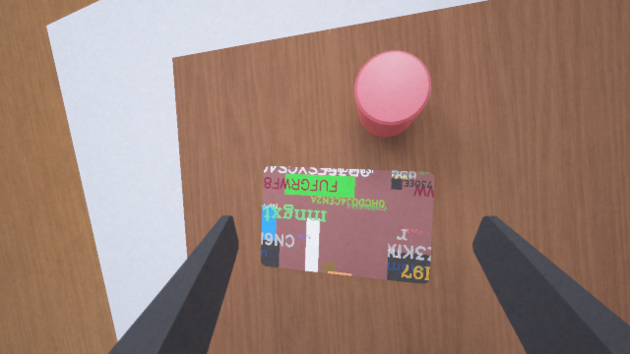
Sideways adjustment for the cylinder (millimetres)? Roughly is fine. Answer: Right by 13 mm
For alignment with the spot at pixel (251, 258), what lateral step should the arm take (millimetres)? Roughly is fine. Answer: Left by 49 mm
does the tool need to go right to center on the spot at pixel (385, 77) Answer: Yes
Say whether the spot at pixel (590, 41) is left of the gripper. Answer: No
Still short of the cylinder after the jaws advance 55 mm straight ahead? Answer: No
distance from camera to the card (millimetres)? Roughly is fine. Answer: 138 mm
